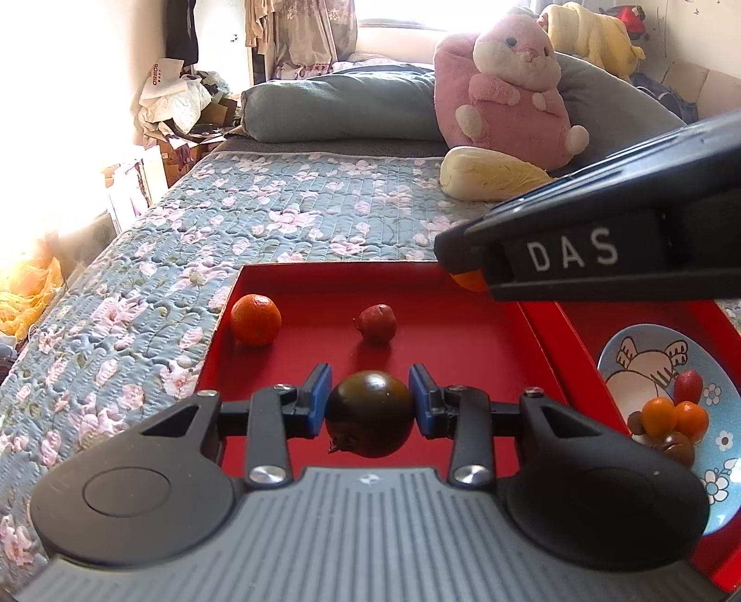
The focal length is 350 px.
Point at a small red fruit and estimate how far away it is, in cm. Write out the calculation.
Location: (377, 323)
Edge pixels: (366, 308), (390, 341)
Apparent size = √((390 - 366)² + (341 - 308)²) = 41 px
Actual size ≈ 3.2 cm
Depth = focal length · actual size / apparent size = 350 · 3.2 / 41 = 27.3 cm
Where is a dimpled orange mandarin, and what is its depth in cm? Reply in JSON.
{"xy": [255, 319], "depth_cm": 25.6}
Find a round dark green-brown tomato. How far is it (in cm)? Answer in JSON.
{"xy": [368, 414], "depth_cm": 11.9}
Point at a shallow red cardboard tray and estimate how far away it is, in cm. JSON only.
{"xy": [463, 342], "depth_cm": 28.2}
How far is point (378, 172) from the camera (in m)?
0.583
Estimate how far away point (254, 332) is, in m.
0.256
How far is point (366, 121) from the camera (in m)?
0.698
